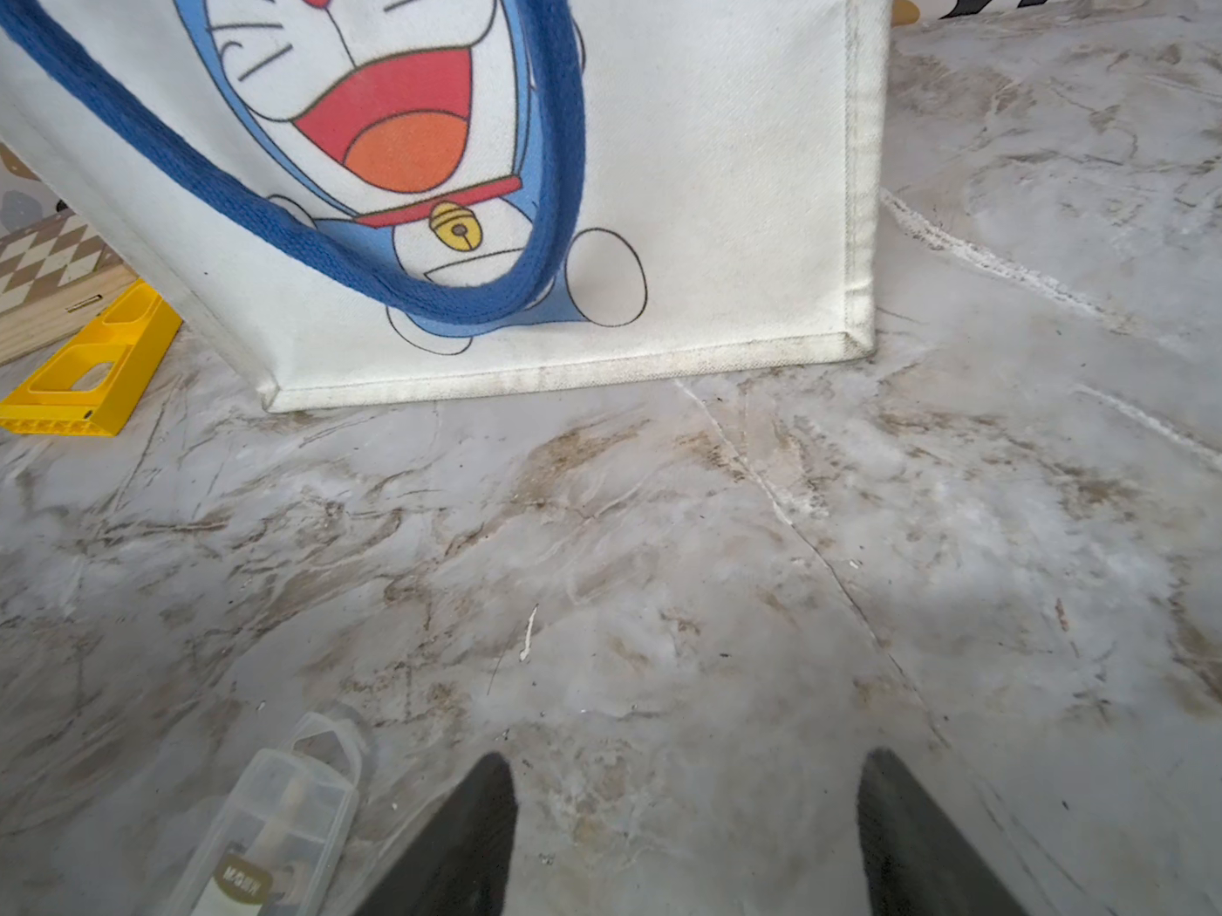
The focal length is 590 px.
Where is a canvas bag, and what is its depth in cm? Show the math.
Position in the image: (458, 162)
Edge pixels: (36, 169), (877, 169)
Apparent size = 877 − 36 = 841 px
Physical size ≈ 31.1 cm
Distance from the camera = focal length × physical size / apparent size = 590 × 31.1 / 841 = 21.8 cm
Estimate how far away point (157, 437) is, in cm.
33.3
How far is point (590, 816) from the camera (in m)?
0.180
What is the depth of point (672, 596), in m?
0.212
